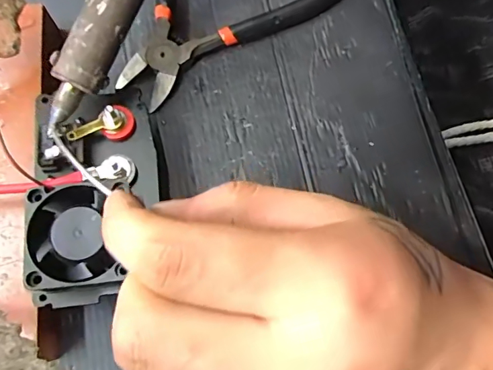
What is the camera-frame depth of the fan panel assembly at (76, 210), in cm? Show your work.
Edge pixels: (138, 89), (39, 308)
Physical size across the view ≈ 10.1 cm
Size in the image = √((138 − 39)² + (308 − 89)²) = 240 px
Focal length ≈ 450 px
Depth = focal length × physical size ÷ size in the image = 450 × 10.1 ÷ 240 = 18.9 cm
